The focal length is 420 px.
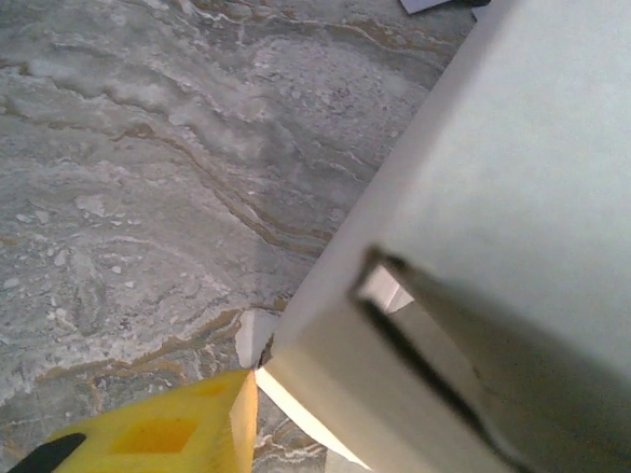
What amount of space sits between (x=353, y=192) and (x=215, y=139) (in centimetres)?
5.9

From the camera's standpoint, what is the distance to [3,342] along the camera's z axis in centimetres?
12.9

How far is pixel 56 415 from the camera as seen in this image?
0.12 meters

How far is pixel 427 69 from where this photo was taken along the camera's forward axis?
0.662 feet

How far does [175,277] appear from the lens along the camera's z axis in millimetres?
145

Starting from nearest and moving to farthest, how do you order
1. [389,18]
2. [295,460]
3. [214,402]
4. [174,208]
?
[214,402] < [295,460] < [174,208] < [389,18]

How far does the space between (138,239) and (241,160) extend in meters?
0.05

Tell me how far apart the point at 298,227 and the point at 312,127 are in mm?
46

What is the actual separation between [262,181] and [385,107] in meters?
0.07

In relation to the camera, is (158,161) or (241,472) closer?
(241,472)

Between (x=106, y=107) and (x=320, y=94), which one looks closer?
(x=106, y=107)

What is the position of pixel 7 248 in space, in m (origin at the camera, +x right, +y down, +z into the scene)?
(-0.102, 0.004, 0.138)

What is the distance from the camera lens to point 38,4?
173mm

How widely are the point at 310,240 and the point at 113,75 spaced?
0.10m

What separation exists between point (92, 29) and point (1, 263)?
0.10 m

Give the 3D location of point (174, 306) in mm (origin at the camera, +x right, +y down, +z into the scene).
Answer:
(-47, 23, 142)

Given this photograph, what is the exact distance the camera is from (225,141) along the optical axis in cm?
16.7

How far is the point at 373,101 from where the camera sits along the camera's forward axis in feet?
0.62

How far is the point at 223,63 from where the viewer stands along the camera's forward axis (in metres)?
0.18

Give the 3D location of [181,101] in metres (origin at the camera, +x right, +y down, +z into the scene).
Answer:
(-0.054, -0.054, 0.170)

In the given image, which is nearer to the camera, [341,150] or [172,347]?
[172,347]

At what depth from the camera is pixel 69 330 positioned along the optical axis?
133 mm

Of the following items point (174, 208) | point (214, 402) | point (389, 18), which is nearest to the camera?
point (214, 402)
